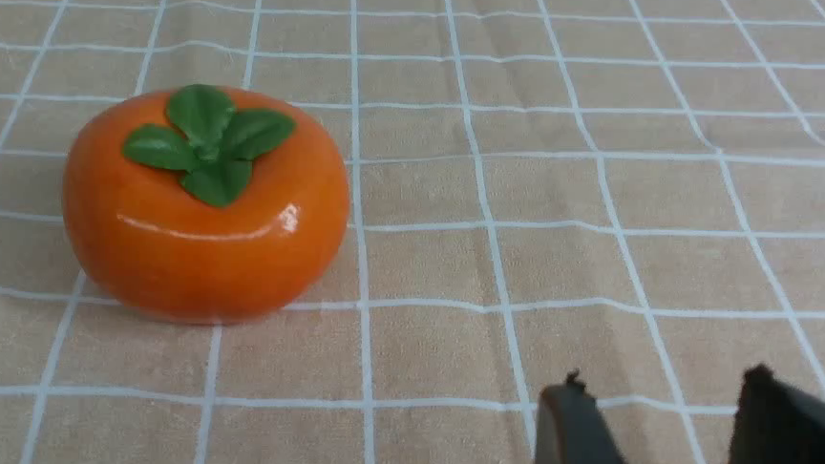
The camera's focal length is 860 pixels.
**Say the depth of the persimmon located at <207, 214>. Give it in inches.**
9.6 in.

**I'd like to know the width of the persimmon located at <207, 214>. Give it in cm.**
Something like 8.6 cm.

